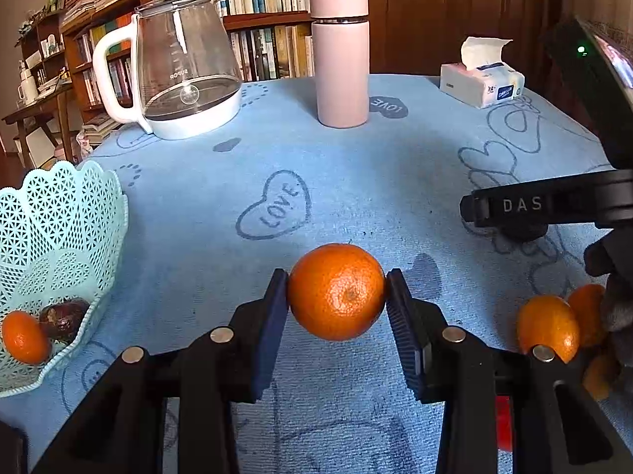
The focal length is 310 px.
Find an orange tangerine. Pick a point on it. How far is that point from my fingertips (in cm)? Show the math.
Where the fingertips would meet: at (334, 280), depth: about 13.1 cm
Orange tangerine: at (336, 291), depth: about 10.4 cm
Ahead = object depth - fingertip depth = 10.4 - 13.1 = -2.7 cm
Right of the fingertips: about 0.0 cm
Down from the fingertips: about -0.3 cm
Straight-line distance = sqrt(ahead^2 + right^2 + down^2) = sqrt((-2.7)^2 + 0.0^2 + (-0.3)^2) = 2.7 cm
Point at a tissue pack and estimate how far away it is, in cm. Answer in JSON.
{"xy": [482, 84], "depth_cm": 37.9}
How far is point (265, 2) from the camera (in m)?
0.921
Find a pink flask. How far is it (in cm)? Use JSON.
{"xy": [340, 60], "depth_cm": 30.4}
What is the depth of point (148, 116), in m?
0.336
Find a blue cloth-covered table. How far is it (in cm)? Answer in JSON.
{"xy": [338, 183], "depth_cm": 26.5}
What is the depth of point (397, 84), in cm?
46.5
